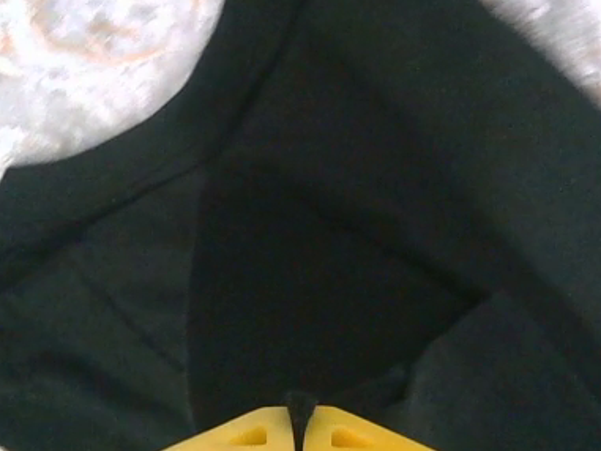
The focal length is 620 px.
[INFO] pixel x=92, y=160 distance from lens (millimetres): 244
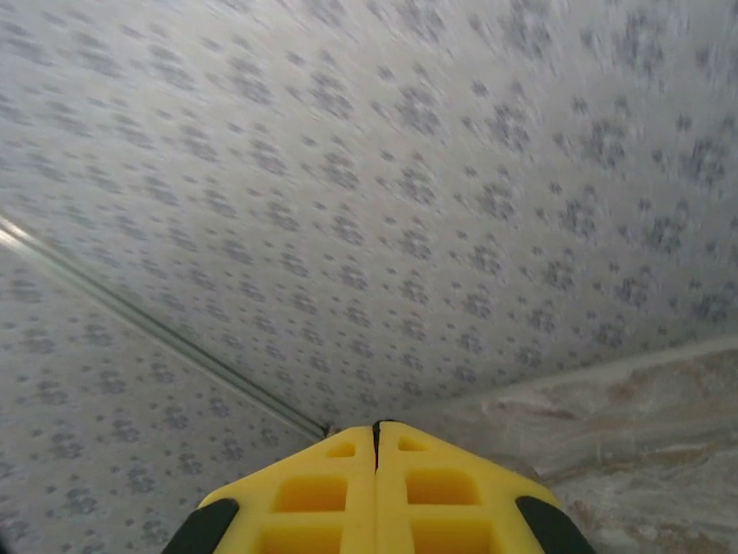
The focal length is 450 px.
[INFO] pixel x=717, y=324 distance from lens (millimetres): 523
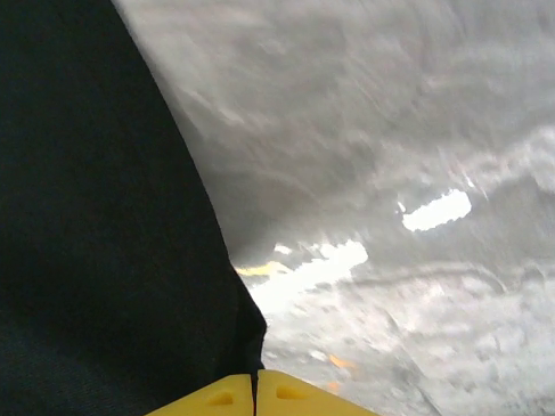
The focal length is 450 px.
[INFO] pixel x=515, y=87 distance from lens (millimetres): 123
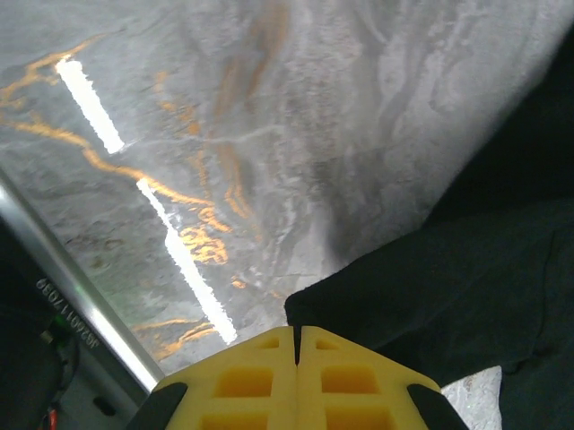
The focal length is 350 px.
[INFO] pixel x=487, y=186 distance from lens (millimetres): 172
